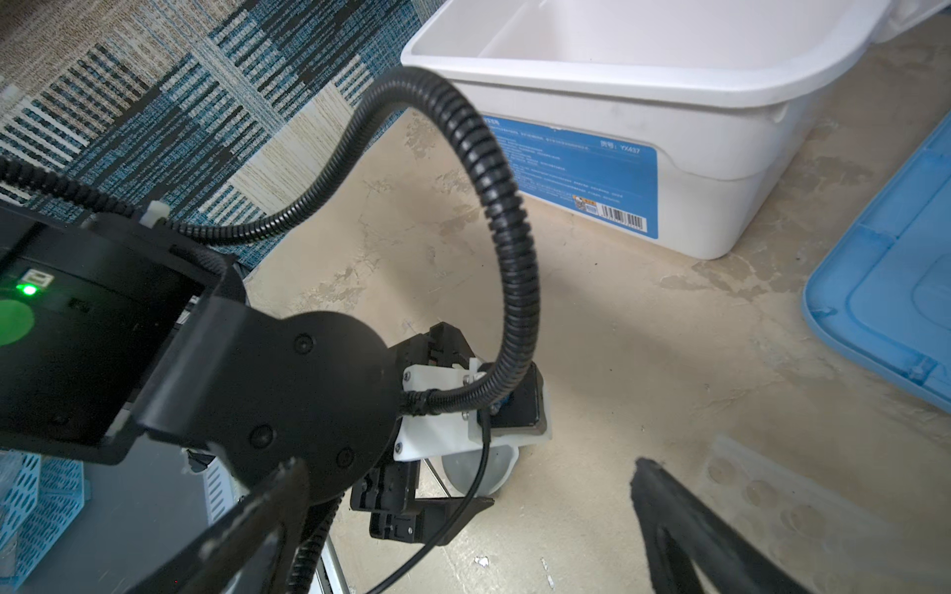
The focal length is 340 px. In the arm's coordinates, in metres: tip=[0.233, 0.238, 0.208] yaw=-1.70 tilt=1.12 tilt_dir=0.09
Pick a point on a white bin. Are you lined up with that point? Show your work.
White bin: at (652, 110)
Spot straight below the gripper: (579, 515)
Offset right in the image ≈ 0.099 m
Offset up in the image ≈ 0.175 m
Image right, in the arm's axes = (cos(yaw), sin(yaw)) = (cos(-1.70), sin(-1.70)) = (-0.129, -0.992)
Image up, in the arm's axes = (-sin(yaw), cos(yaw)) = (0.992, -0.129)
Move = offset right × image right + offset up × image up = 0.099 × (-0.129, -0.992) + 0.175 × (0.992, -0.129) = (0.161, -0.121) m
Target = tip + move = (0.233, 0.238) + (0.161, -0.121) = (0.394, 0.117) m
Distance to move = √(0.161² + (-0.121)²) = 0.201 m
Lined up (within 0.02 m)? 0.201 ≥ 0.02, so no
